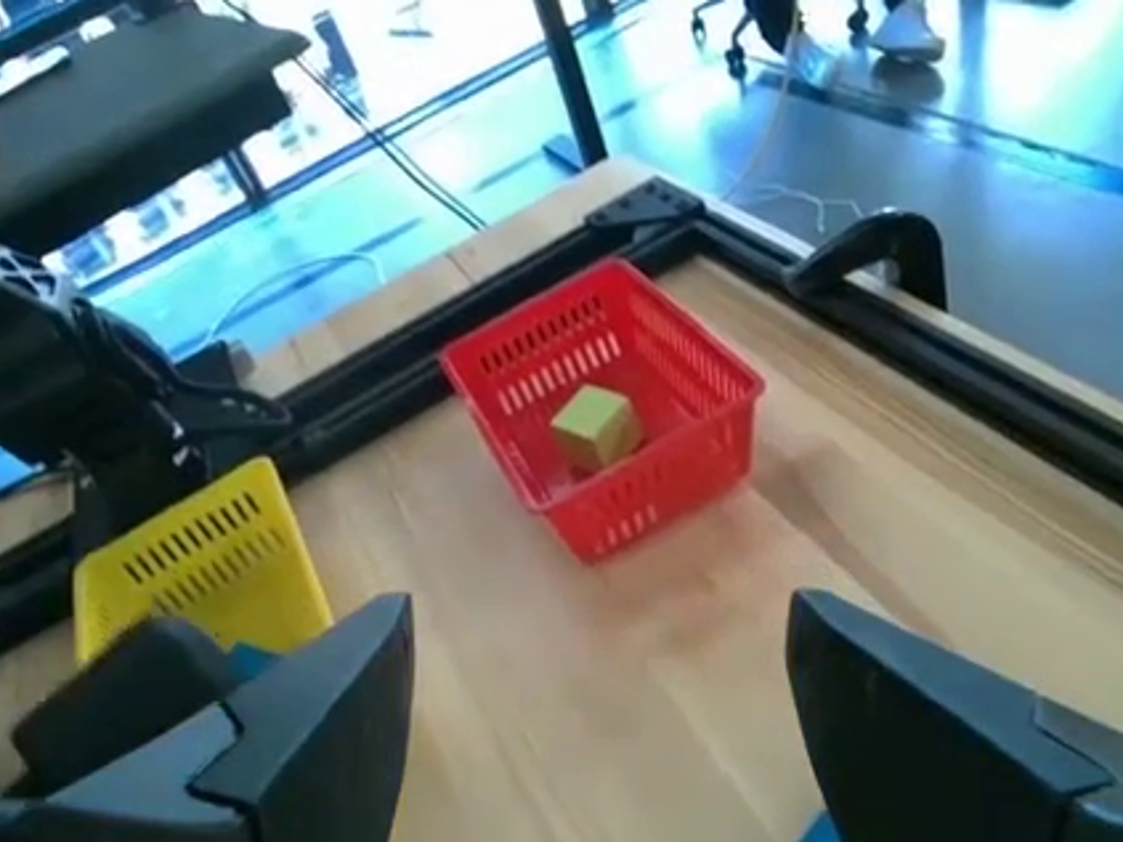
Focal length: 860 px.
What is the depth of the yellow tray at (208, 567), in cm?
42.3
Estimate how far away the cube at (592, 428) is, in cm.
43.0
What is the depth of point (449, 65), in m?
3.25
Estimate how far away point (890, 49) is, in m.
2.56
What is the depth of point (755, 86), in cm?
280.0
